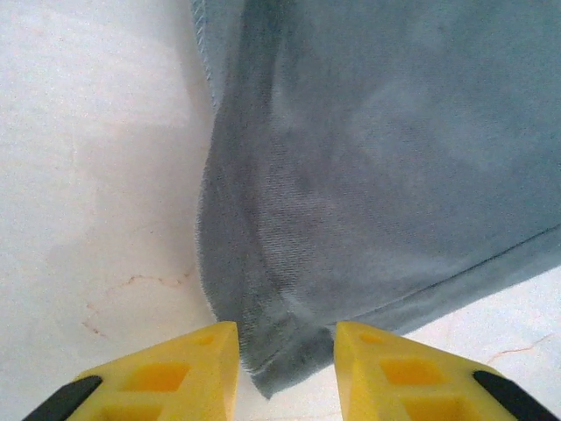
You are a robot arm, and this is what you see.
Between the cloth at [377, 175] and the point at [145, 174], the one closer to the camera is the point at [145, 174].
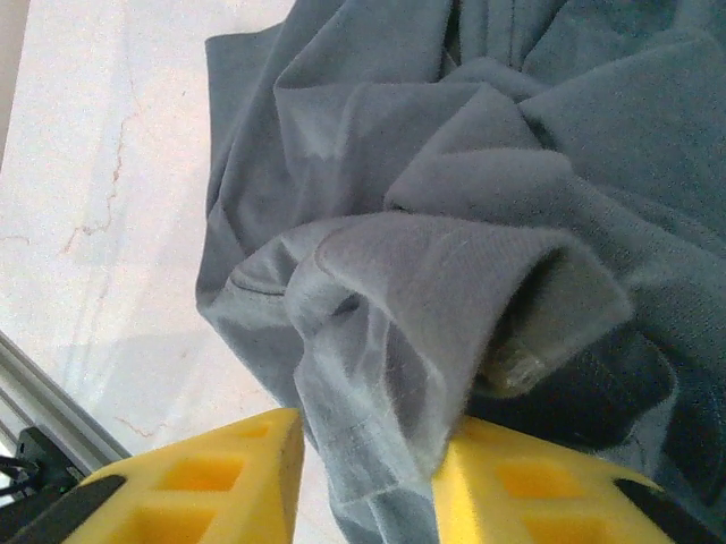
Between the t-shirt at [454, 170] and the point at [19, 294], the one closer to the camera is the t-shirt at [454, 170].
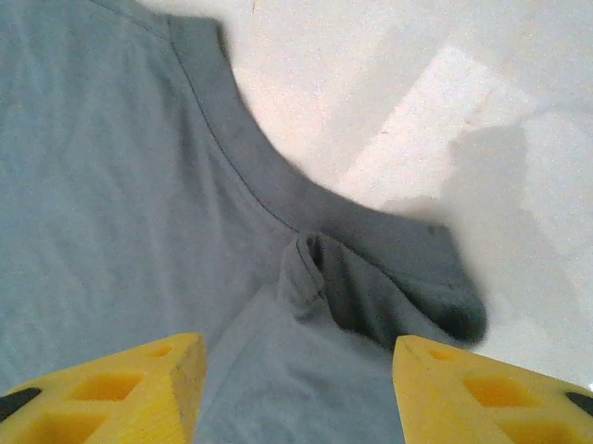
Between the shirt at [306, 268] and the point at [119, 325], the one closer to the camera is the shirt at [306, 268].
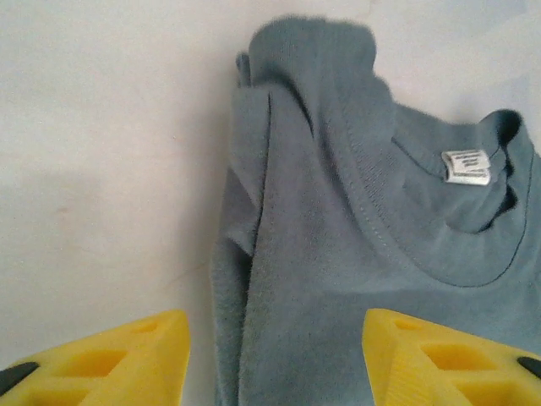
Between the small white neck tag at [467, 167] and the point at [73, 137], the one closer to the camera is the point at [73, 137].
